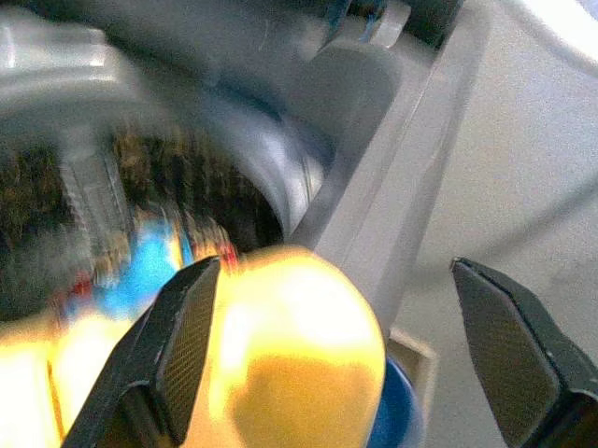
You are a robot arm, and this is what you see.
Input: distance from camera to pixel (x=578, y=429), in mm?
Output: 68 mm
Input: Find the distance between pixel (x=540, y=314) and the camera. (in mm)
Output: 78 mm
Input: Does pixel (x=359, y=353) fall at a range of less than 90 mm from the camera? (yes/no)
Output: no
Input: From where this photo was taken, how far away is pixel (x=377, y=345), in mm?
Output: 113 mm
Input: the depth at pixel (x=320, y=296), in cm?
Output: 11.7 cm
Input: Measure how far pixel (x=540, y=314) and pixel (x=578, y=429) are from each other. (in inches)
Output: 0.8 in
